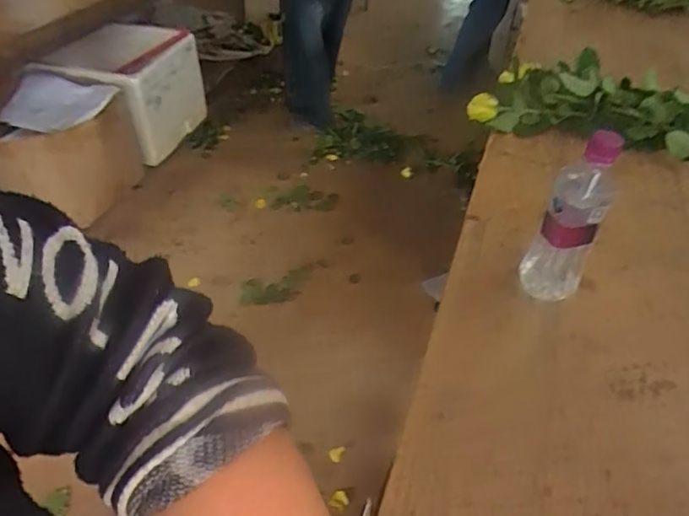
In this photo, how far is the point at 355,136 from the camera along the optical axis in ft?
7.56

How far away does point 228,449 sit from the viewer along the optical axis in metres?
0.22

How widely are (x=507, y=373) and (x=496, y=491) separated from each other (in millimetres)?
125

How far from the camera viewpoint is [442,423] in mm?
514

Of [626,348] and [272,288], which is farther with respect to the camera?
[272,288]

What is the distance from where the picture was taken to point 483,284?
649 mm

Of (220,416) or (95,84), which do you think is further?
(95,84)

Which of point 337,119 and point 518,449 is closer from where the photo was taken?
point 518,449

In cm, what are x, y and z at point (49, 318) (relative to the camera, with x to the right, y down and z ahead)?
(-11.1, 2.3, 20.5)

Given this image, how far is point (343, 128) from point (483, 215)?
6.859 ft

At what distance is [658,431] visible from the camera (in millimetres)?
515

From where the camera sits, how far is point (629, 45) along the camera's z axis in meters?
1.08

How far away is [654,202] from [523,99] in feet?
0.83

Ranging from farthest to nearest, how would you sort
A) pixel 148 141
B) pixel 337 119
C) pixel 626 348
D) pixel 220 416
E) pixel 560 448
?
pixel 337 119 > pixel 148 141 > pixel 626 348 > pixel 560 448 > pixel 220 416

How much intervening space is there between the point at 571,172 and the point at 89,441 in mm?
501

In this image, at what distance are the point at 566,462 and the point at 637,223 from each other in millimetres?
380

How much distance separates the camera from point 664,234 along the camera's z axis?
70.8cm

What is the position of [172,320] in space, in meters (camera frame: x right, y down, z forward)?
(-0.078, 0.029, 0.247)

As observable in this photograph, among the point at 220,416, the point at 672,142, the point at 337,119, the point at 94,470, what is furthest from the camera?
the point at 337,119

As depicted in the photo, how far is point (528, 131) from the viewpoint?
0.87 metres

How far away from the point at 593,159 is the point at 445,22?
5.598ft

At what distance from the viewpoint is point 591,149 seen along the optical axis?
0.51 meters

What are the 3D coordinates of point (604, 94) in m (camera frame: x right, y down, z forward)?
(0.401, -0.252, 0.839)
